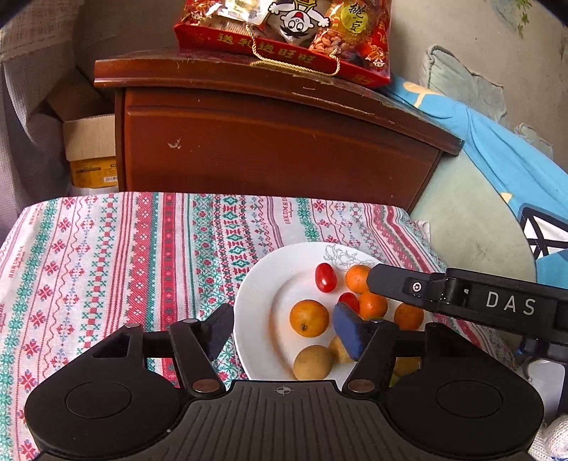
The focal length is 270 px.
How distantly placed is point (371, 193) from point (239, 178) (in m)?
0.196

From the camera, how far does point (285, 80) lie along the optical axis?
0.743ft

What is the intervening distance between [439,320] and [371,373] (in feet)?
0.855

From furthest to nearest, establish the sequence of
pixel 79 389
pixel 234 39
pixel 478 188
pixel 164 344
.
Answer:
pixel 234 39 → pixel 478 188 → pixel 164 344 → pixel 79 389

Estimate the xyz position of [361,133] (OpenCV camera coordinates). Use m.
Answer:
(0.095, -0.140, 0.301)

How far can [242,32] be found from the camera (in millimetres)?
331

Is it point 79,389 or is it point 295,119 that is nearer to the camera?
point 79,389

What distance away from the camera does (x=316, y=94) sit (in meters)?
0.243

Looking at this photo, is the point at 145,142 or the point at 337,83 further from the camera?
the point at 337,83

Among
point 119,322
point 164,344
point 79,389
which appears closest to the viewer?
point 79,389

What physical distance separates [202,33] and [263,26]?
0.105 metres

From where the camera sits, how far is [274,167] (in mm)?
314

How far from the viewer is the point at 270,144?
0.950 feet

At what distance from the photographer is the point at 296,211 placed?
0.332 m

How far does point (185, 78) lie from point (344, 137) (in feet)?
0.645

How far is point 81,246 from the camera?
0.212m

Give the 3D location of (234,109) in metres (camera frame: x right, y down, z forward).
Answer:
(-0.054, -0.143, 0.250)

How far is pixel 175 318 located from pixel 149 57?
238 mm

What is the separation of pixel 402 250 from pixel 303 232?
0.146 meters

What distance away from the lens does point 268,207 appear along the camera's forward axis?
0.318 metres

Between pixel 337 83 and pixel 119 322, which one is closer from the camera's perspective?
pixel 119 322

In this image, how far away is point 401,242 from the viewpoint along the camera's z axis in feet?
1.181

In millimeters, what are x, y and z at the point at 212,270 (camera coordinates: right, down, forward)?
(-68, 24, 242)
